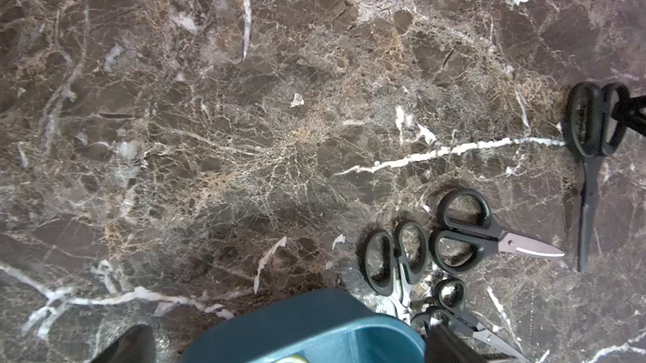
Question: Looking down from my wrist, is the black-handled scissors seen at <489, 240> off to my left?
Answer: No

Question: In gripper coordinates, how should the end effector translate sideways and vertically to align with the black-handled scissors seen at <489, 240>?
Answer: Right: 17.5cm / down: 7.2cm

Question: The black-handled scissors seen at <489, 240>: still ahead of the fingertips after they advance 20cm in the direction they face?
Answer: No

